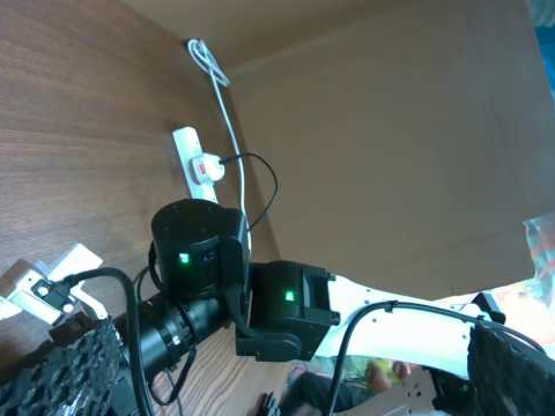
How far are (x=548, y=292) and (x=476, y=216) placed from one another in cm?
188.9

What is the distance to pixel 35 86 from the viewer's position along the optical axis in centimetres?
39.9

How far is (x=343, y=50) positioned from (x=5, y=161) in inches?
32.51

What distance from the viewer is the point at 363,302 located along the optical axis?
13.57 inches

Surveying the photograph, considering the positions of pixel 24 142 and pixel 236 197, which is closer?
pixel 24 142

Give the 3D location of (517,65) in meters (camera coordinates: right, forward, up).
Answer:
(0.583, 0.868, 0.347)

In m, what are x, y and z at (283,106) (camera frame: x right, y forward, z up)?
(0.019, 1.011, 0.272)

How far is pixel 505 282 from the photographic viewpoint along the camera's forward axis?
940 mm

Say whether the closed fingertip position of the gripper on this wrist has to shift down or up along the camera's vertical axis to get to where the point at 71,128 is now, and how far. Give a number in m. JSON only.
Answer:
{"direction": "up", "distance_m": 0.123}

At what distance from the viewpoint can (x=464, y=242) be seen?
95.0 cm

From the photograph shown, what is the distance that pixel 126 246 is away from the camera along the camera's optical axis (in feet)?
1.524

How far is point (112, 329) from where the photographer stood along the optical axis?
94mm

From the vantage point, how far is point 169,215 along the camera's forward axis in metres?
0.293

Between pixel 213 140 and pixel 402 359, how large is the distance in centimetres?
62.3

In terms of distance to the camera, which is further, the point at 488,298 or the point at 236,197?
the point at 236,197

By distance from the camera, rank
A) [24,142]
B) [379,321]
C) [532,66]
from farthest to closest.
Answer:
[532,66]
[24,142]
[379,321]

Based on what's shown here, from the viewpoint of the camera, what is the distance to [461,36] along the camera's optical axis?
88.9 centimetres

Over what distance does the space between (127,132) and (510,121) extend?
86.6cm

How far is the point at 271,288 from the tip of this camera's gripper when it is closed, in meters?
0.241

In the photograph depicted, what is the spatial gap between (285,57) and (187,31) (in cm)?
29.8

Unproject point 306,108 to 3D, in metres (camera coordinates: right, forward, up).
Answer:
(0.080, 0.997, 0.266)

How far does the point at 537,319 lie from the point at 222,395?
2.518m

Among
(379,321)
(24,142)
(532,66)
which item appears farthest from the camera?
(532,66)

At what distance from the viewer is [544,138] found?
2.868 ft

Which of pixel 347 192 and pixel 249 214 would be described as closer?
pixel 249 214

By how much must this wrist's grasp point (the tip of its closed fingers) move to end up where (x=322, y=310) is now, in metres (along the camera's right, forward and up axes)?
(0.034, 0.229, -0.055)

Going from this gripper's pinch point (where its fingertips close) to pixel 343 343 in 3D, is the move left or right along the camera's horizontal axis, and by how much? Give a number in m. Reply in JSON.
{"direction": "right", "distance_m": 0.054}
